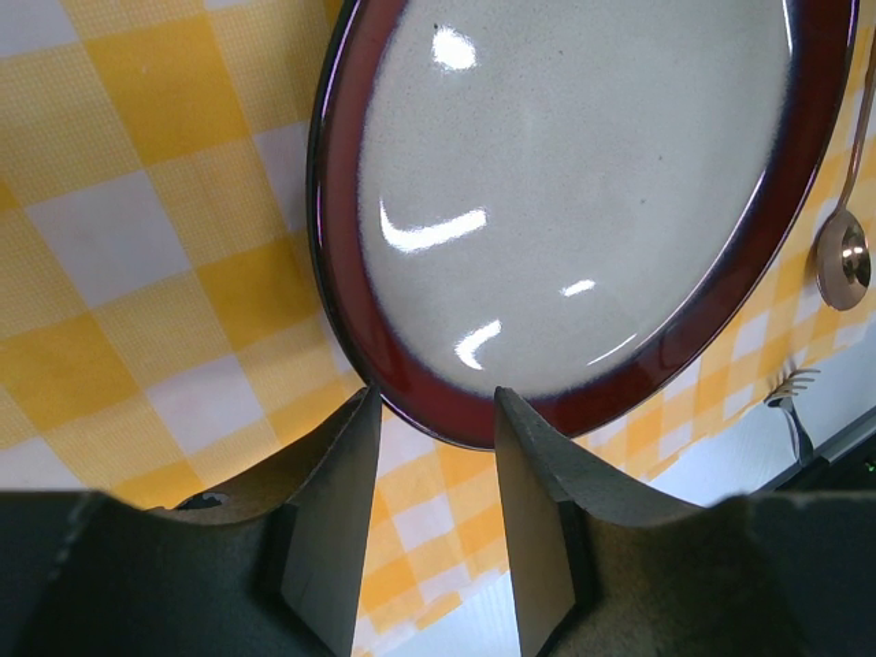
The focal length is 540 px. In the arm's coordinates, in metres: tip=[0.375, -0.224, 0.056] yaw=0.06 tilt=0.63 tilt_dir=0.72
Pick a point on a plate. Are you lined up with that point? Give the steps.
Plate: pixel (555, 188)
Spot straight below the gripper: (400, 361)
Error right in the picture: about 0.057 m
Error up in the picture: about 0.046 m
Picture right, in the arm's axes = (cos(yaw), sin(yaw)) = (cos(0.06), sin(0.06)) = (0.998, 0.060)
Picture up, in the arm's axes = (-sin(yaw), cos(yaw)) = (-0.060, 0.998)
Move = error right * picture right + error up * picture up = 0.057 * (0.998, 0.060) + 0.046 * (-0.060, 0.998) = (0.054, 0.049) m
New position = tip + move = (0.375, -0.224) + (0.054, 0.049) = (0.429, -0.175) m
Length of the move = sqrt(0.054^2 + 0.049^2) = 0.073 m
Lined up (within 0.02 m)? 0.073 >= 0.02, so no
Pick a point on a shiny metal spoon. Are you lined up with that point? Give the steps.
Shiny metal spoon: pixel (843, 266)
Spot straight below the gripper: (400, 361)
Error right in the picture: about 0.253 m
Error up in the picture: about -0.018 m (measured parallel to the ground, though from here the point appears above the landing spot)
Picture right, in the arm's axes = (cos(yaw), sin(yaw)) = (cos(0.06), sin(0.06)) = (0.998, 0.060)
Picture up, in the arm's axes = (-sin(yaw), cos(yaw)) = (-0.060, 0.998)
Move = error right * picture right + error up * picture up = 0.253 * (0.998, 0.060) + (-0.018) * (-0.060, 0.998) = (0.254, -0.003) m
New position = tip + move = (0.375, -0.224) + (0.254, -0.003) = (0.629, -0.227) m
Length of the move = sqrt(0.254^2 + (-0.003)^2) = 0.254 m
Lined up (within 0.02 m)? 0.254 >= 0.02, so no
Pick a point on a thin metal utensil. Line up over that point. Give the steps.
Thin metal utensil: pixel (791, 386)
Spot straight below the gripper: (400, 361)
Error right in the picture: about 0.272 m
Error up in the picture: about -0.108 m
Picture right, in the arm's axes = (cos(yaw), sin(yaw)) = (cos(0.06), sin(0.06)) = (0.998, 0.060)
Picture up, in the arm's axes = (-sin(yaw), cos(yaw)) = (-0.060, 0.998)
Move = error right * picture right + error up * picture up = 0.272 * (0.998, 0.060) + (-0.108) * (-0.060, 0.998) = (0.278, -0.091) m
New position = tip + move = (0.375, -0.224) + (0.278, -0.091) = (0.653, -0.315) m
Length of the move = sqrt(0.278^2 + (-0.091)^2) = 0.293 m
Lined up to begin with (within 0.02 m)? 0.293 >= 0.02, so no
